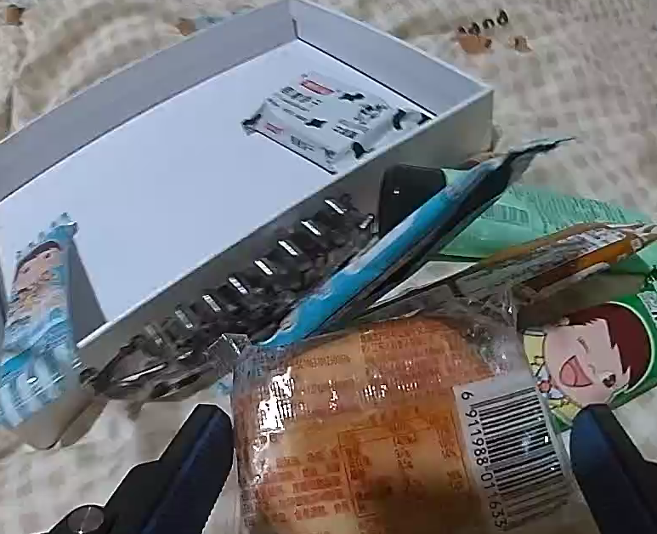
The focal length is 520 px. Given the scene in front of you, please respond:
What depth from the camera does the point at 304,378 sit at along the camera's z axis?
4.76 inches

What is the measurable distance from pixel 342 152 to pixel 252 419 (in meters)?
0.161

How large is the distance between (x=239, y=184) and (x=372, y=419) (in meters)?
0.184

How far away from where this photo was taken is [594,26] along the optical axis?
44.1 cm

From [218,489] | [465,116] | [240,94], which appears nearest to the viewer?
[218,489]

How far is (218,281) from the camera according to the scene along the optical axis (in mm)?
192

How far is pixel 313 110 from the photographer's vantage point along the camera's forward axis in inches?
10.60

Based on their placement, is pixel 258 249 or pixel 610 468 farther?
pixel 258 249

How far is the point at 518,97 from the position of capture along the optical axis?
0.981 ft

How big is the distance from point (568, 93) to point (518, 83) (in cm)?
3.3

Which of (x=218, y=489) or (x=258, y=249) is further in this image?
(x=258, y=249)

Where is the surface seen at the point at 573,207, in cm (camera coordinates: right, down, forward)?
(10.1, -2.5, 19.8)

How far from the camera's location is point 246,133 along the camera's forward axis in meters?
0.295

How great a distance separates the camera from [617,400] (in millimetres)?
141

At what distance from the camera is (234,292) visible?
19.3cm

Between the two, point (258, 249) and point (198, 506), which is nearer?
point (198, 506)

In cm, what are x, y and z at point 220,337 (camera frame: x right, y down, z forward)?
(-4.0, 2.5, 18.8)

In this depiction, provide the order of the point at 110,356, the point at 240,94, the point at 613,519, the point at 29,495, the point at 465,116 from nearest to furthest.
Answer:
the point at 613,519 < the point at 29,495 < the point at 110,356 < the point at 465,116 < the point at 240,94

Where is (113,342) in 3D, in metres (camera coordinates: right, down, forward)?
(-0.079, 0.027, 0.178)

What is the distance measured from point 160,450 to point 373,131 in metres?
0.175

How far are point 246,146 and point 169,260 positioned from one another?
8.4 centimetres

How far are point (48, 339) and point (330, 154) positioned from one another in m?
0.156

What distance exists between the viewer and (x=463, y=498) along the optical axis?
10.2 cm
